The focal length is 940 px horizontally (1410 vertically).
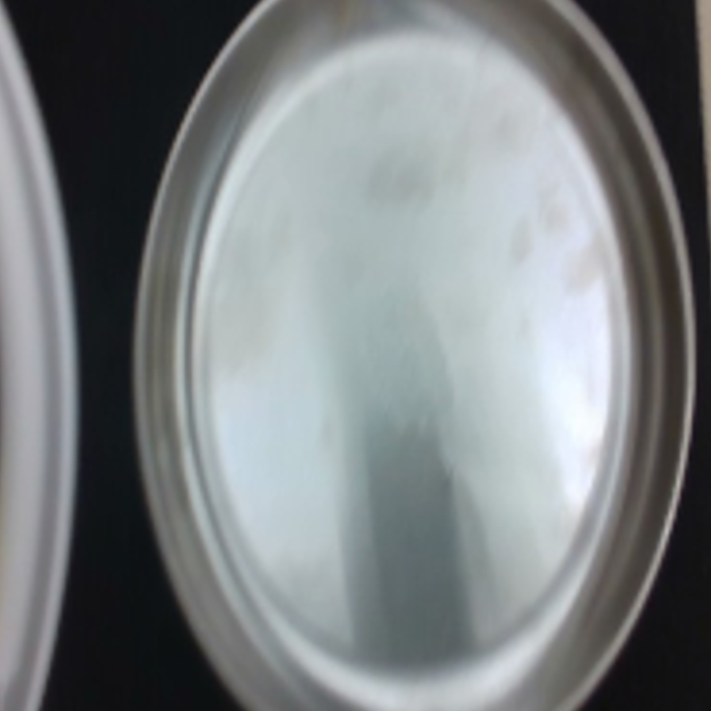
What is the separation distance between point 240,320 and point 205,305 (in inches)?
0.44

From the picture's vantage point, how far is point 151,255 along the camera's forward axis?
29.1 centimetres

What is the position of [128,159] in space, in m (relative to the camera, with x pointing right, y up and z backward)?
(-0.071, 0.041, -0.298)

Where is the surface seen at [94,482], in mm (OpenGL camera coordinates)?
(-81, -26, -292)

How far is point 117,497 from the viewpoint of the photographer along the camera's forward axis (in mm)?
292

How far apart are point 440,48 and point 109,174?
10.7cm

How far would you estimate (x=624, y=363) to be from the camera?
29.4 centimetres

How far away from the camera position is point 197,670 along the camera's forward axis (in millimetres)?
288

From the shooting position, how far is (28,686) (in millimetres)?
271

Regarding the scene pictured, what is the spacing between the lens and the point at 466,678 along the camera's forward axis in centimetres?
28.7

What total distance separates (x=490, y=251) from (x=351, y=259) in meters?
0.043

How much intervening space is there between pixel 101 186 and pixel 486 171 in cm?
12.1

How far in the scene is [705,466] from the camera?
0.960 feet

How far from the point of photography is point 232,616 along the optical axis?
0.939 ft

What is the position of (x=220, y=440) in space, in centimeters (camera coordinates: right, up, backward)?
(-4.2, -1.7, -29.2)

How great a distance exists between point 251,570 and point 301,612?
1.8 centimetres

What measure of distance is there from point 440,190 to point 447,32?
0.033 m

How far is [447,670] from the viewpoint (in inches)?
11.33
